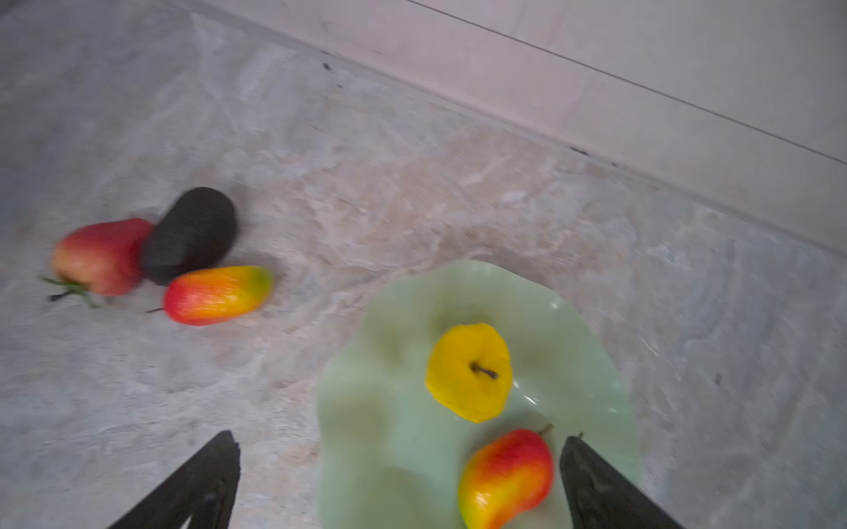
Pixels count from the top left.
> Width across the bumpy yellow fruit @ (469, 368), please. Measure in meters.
Around 0.062m
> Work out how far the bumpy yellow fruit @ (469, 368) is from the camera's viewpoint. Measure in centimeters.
Around 21.7cm
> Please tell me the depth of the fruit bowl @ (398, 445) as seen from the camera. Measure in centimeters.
Around 24.8cm
